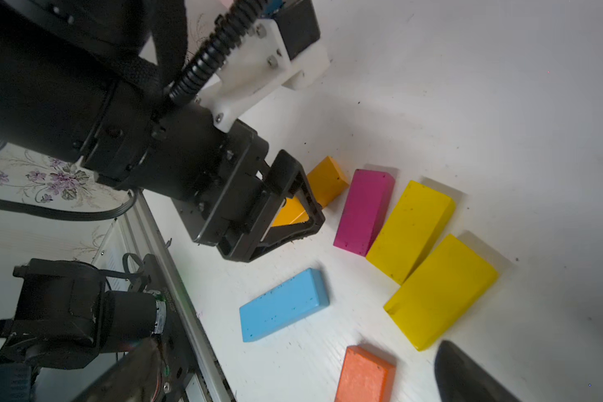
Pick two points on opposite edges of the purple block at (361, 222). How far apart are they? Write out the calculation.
Actual size ≈ 5.9 cm
Endpoints: (353, 252), (376, 171)
Size in pixels = sqrt((376 - 353)^2 + (252 - 171)^2) = 84 px
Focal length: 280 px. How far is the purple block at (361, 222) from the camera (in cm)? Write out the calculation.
Distance = focal length * actual size / size in pixels = 280 * 5.9 / 84 = 19.7 cm
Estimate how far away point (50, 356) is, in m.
0.253
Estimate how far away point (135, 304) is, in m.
0.320
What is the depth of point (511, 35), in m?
0.188
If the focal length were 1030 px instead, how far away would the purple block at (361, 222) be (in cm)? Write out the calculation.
Distance = focal length * actual size / size in pixels = 1030 * 5.9 / 84 = 72.3 cm
